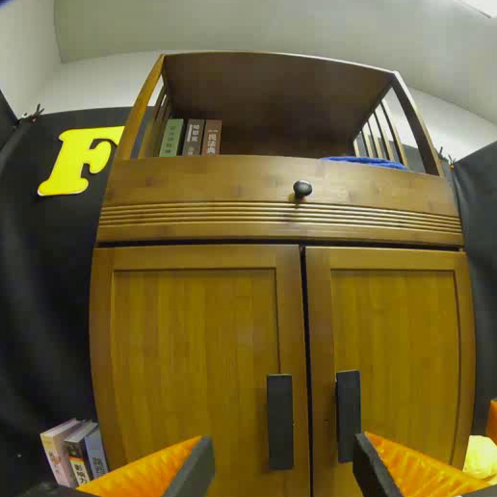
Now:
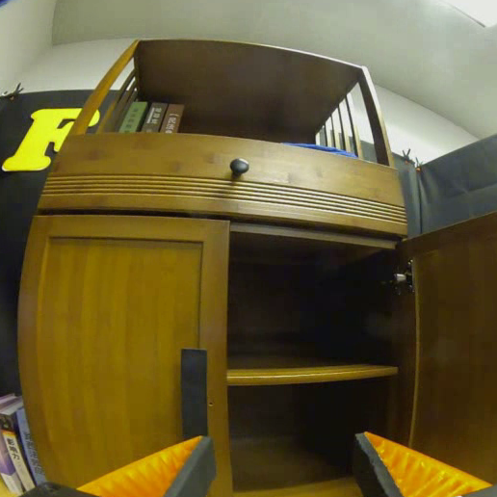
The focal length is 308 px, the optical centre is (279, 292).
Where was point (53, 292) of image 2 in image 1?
[125, 325]
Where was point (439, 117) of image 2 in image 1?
[463, 110]
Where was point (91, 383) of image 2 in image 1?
[172, 412]
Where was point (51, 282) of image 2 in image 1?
[122, 316]
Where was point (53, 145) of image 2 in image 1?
[89, 167]
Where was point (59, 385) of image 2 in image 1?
[138, 416]
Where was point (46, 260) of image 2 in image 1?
[114, 294]
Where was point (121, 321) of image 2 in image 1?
[201, 350]
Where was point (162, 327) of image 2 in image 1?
[243, 355]
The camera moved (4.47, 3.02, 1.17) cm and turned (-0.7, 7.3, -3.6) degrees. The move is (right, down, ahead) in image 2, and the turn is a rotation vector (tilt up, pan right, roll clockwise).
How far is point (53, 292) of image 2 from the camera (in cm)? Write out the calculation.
In image 1: (125, 325)
Lens distortion: too large to triangulate
Estimated depth ~ 31.3 cm
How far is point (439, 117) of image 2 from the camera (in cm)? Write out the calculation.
In image 1: (463, 110)
Lens distortion: too large to triangulate
Estimated depth ~ 191.7 cm
